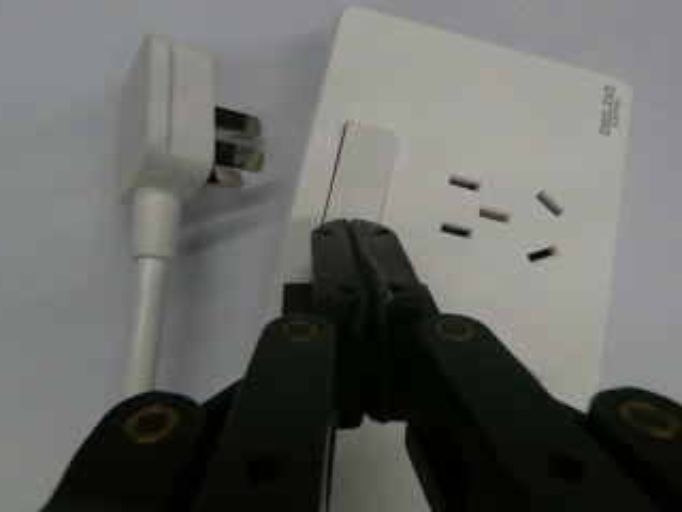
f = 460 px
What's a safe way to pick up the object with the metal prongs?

Grip its plastic body.

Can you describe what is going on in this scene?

A dark gripper with its jaws closed reaches in from the bottom of the view, with its tips near the switch on a white socket panel. A white plug with its cord lies to the left on a pale surface, not plugged in.

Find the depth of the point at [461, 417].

6.1 centimetres

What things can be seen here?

A white plug with a cord, a white socket panel with a switch, and a dark gripper.

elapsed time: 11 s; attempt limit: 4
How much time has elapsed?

11 s

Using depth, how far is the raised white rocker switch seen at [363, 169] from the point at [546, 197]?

4.9 centimetres

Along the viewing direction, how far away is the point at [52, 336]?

12.4 centimetres

